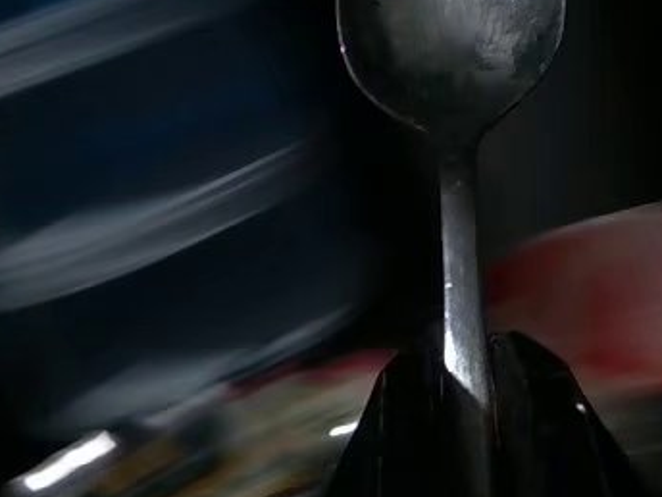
the spot at (50, 16) depth - 16.1 inches
distance between the spot at (532, 41) and the spot at (47, 241) - 14.5 inches
the spot at (64, 245) depth (from camera) - 17.3 inches
